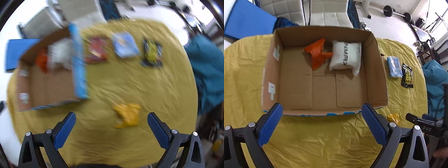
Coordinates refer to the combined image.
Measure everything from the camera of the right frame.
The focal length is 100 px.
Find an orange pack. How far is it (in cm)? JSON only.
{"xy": [319, 55], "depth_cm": 30.1}
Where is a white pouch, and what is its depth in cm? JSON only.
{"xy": [345, 58], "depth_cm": 29.2}
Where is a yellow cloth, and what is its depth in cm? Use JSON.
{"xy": [239, 78], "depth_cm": 31.8}
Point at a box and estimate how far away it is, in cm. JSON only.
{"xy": [378, 68], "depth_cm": 26.7}
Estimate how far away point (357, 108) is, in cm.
29.3
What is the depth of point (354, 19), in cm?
120.8
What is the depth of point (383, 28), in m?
1.393
